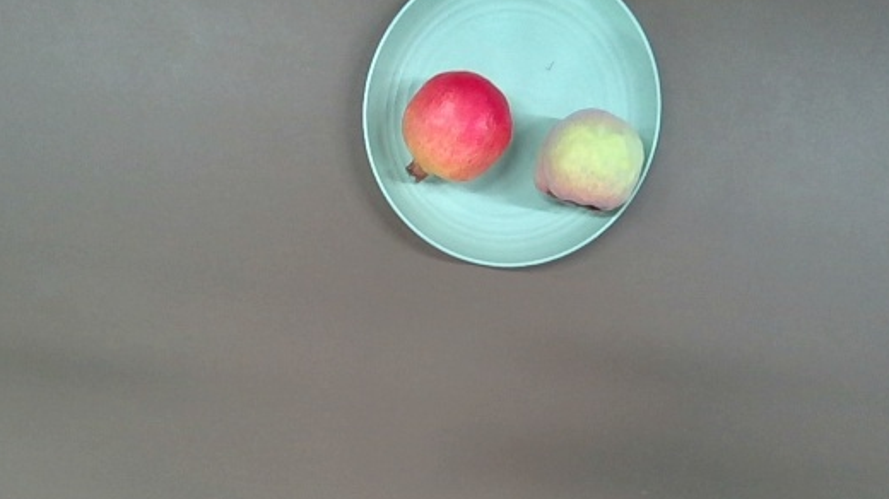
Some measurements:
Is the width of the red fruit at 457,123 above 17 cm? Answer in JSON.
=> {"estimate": false}
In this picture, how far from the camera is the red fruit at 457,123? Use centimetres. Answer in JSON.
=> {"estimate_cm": 45.5}
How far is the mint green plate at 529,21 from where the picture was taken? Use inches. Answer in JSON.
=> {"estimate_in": 19.6}
